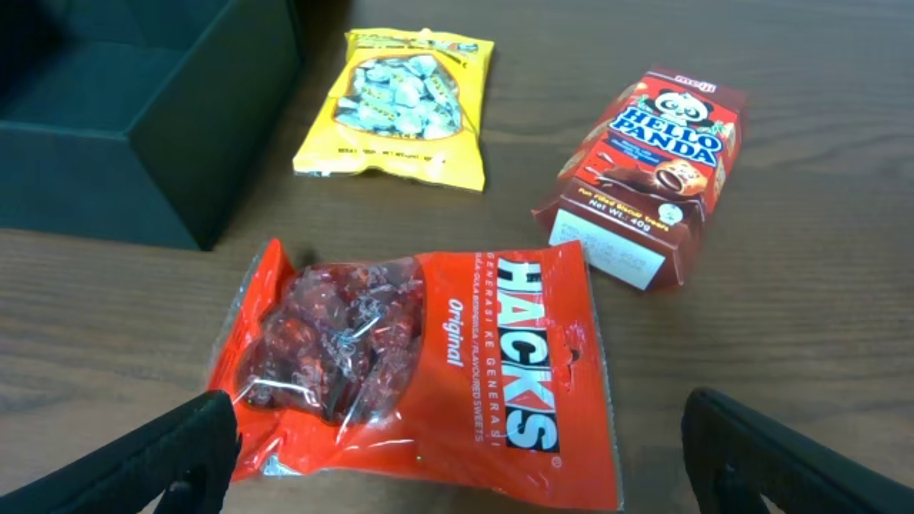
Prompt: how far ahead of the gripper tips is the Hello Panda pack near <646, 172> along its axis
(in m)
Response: Ignoring sideways offset, the Hello Panda pack near <646, 172> is ahead of the fingertips along the tool axis by 0.159 meters.

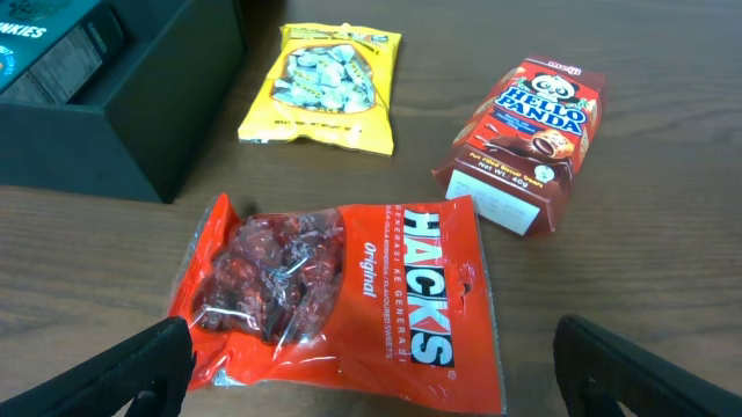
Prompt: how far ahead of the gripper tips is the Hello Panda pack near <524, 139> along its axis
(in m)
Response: Ignoring sideways offset, the Hello Panda pack near <524, 139> is ahead of the fingertips along the tool axis by 0.159 meters.

